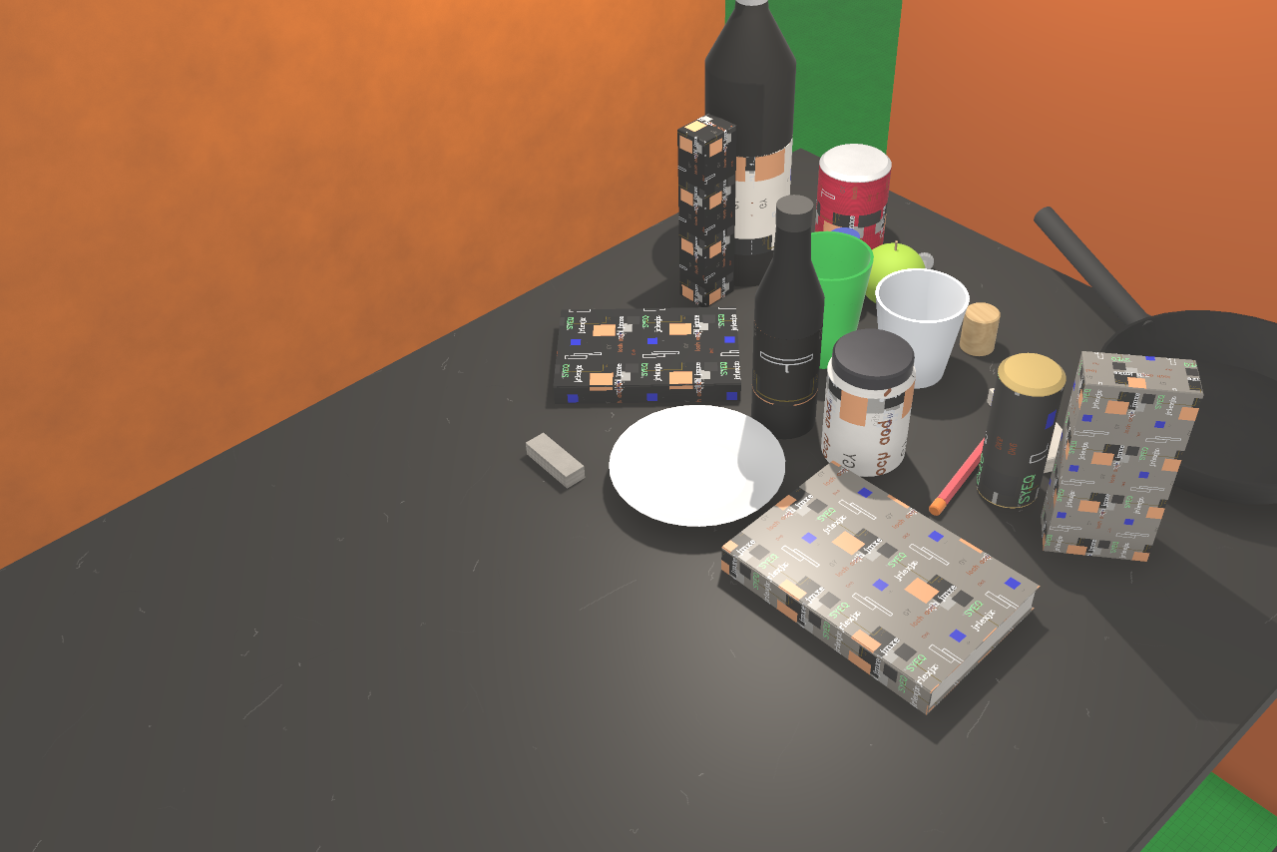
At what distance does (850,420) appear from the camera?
1083 millimetres

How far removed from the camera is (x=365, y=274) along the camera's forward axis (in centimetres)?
138.3

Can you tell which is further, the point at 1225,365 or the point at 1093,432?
the point at 1225,365

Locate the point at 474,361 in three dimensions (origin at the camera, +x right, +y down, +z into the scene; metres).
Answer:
(-0.163, -0.064, 1.269)

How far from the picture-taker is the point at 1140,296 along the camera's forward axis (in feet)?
4.968

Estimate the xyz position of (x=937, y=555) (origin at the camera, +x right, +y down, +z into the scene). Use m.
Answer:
(0.239, 0.103, 1.020)

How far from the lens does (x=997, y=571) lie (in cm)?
100.5

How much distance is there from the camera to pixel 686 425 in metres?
1.169

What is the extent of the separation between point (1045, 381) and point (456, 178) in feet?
2.281

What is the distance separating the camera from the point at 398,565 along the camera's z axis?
1069mm

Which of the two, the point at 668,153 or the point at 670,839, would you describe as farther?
the point at 668,153

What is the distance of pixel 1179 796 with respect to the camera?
2.902 feet

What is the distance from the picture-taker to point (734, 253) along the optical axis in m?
1.323

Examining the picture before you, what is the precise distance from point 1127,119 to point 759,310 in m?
0.597

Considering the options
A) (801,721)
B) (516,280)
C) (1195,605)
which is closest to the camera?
(801,721)

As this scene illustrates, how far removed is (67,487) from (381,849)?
0.592m

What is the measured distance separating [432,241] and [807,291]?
0.522m

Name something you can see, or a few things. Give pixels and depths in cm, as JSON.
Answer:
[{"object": "cup", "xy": [923, 304], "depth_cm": 122.6}, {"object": "can", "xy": [854, 192], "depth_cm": 130.4}]
